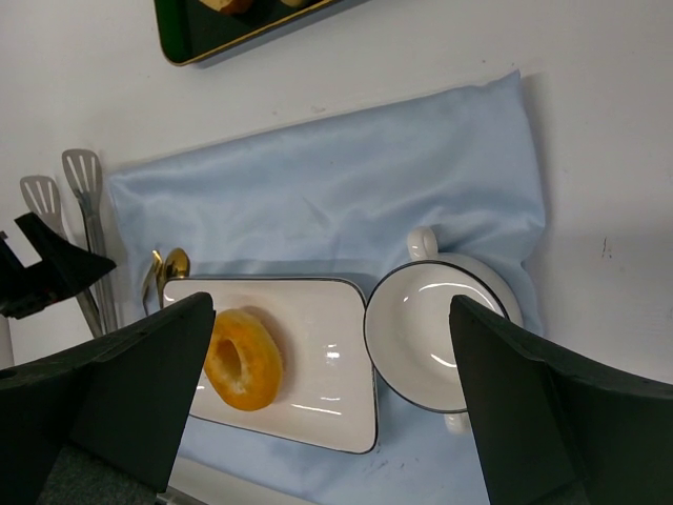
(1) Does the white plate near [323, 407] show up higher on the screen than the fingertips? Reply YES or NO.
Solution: NO
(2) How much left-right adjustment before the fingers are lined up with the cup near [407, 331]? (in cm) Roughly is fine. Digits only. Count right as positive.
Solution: +5
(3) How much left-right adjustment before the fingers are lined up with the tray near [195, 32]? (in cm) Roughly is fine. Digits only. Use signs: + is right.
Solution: -15
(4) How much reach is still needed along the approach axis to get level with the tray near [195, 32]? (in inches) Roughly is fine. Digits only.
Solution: 14
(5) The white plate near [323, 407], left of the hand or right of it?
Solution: left
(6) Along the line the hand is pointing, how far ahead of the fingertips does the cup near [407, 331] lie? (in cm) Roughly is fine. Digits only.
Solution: 8
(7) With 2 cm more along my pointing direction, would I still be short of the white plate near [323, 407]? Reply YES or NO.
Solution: YES
